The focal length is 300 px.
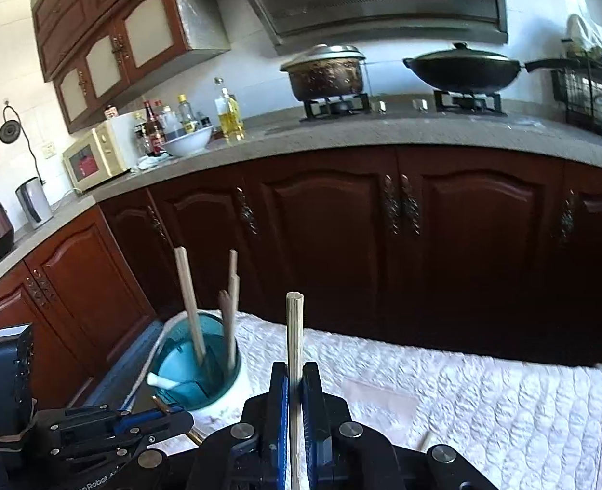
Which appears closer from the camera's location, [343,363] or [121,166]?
[343,363]

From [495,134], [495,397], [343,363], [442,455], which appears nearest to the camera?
[442,455]

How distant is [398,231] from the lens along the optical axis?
2.307 ft

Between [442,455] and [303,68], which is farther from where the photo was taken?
[303,68]

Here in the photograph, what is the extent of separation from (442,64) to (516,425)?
2.573ft

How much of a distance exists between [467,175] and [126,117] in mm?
1410

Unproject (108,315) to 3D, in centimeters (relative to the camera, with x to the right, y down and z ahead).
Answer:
(-89.0, 29.1, 113.9)

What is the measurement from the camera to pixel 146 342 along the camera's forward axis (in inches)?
52.35

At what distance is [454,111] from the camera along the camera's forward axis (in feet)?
2.061

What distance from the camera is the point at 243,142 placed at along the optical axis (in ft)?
2.393

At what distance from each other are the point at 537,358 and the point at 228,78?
64.55 inches

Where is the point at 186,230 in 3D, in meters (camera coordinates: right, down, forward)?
(-0.393, -0.061, 0.976)

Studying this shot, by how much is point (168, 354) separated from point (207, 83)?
1.330 meters

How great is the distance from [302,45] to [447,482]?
4.237 feet

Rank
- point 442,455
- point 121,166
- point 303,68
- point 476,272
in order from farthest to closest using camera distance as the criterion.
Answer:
point 121,166, point 303,68, point 476,272, point 442,455

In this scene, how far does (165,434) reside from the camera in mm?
162

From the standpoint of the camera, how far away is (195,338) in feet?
1.156

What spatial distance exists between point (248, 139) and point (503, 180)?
2.075 ft

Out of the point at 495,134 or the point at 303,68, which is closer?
the point at 495,134

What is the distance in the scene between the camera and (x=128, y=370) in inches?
46.19

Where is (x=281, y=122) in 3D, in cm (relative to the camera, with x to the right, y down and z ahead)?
(-6.3, -43.6, 98.9)

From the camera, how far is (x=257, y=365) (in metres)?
0.419

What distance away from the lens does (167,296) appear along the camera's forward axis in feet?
4.126
